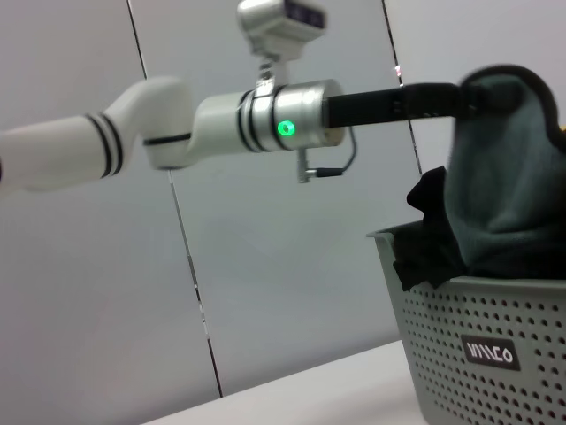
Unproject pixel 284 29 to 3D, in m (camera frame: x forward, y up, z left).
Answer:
(0.465, 0.159, 0.004)

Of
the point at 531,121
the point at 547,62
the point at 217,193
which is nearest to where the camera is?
the point at 531,121

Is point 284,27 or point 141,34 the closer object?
point 284,27

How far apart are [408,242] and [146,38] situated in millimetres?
527

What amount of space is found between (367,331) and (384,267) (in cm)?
33.9

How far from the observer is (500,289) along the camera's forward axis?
14.87 inches

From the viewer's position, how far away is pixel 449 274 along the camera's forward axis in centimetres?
43.0

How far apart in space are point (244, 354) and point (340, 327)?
0.506 ft

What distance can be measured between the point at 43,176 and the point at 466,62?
59.7 cm

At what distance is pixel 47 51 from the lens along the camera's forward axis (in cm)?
75.2

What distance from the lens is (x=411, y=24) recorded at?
2.819 feet

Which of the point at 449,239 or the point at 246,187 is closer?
the point at 449,239

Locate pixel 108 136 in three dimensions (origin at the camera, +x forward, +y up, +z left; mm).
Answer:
(462, 66, 155)

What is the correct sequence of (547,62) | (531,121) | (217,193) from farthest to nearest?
(217,193)
(547,62)
(531,121)

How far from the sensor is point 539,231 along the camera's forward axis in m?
0.386

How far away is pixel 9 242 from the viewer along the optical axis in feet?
2.367

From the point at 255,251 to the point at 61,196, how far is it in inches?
11.13

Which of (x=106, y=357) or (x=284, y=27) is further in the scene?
(x=106, y=357)

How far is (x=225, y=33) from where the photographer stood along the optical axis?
2.701ft

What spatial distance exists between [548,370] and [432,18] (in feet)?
2.012

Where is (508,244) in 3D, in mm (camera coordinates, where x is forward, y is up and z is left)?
(401, -23, -163)

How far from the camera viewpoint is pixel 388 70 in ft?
2.940

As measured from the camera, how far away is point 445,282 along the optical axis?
1.416 feet
